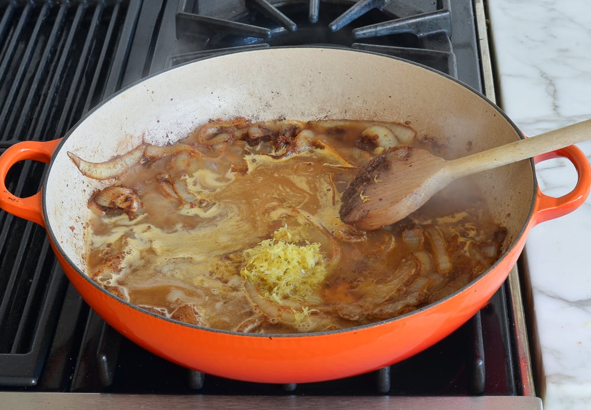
Operator: Verify: width of the grated lemon zest pile near 285,267 > 3 centimetres?
Robot: Yes
Operator: Is the sliced onion near 109,165's width bigger than 2.4 centimetres?
Robot: No
